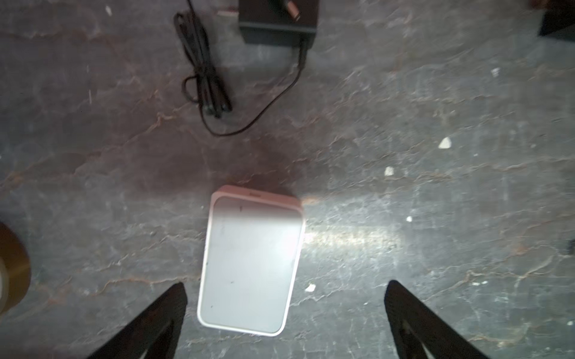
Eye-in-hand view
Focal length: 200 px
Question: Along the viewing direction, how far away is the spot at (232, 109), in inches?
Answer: 6.1 inches.

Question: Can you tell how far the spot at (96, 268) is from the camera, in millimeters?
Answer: 173 millimeters.

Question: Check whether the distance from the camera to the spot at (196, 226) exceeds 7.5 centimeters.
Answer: Yep.

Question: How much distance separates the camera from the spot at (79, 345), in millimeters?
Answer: 185 millimeters.

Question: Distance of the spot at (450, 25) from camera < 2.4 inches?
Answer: Nope.

